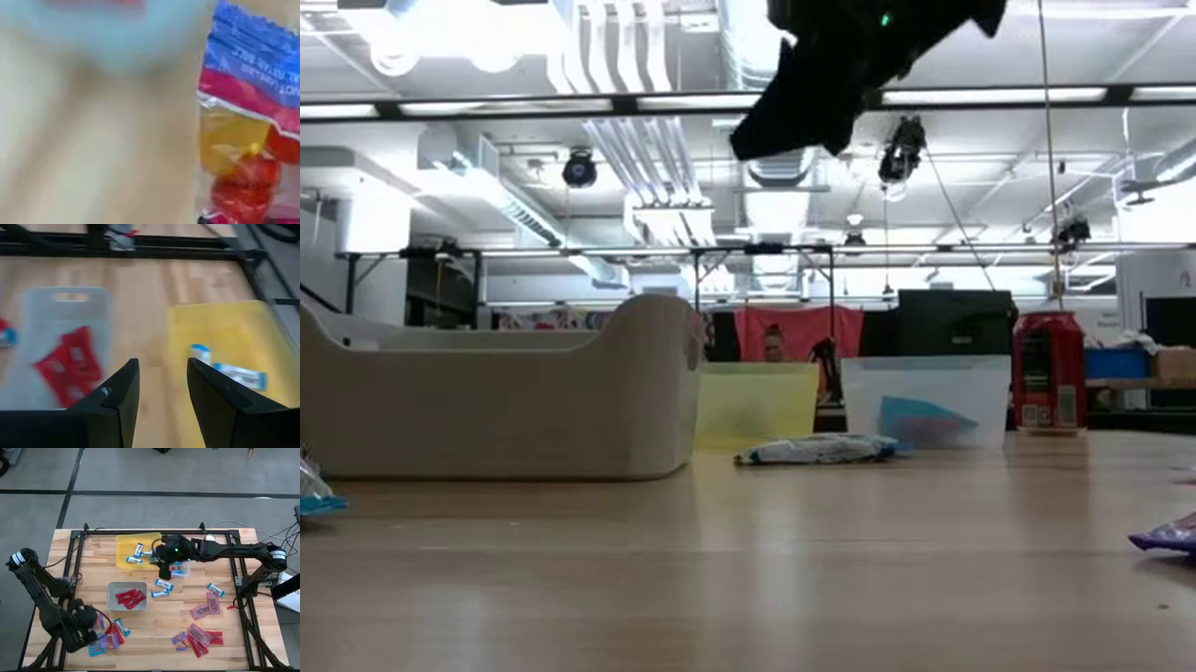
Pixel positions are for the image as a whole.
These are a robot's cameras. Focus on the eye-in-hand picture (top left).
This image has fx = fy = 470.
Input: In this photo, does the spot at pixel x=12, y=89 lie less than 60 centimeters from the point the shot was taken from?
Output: yes
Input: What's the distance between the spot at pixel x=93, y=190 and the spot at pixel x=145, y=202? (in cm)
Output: roughly 2.7 centimeters
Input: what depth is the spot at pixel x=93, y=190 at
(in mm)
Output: The camera is 237 millimeters from the spot at pixel x=93, y=190.
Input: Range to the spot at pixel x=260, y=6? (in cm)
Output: That's 24.4 centimeters.
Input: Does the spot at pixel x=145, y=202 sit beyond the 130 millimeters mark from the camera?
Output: yes
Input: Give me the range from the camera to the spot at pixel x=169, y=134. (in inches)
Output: The depth is 9.3 inches.
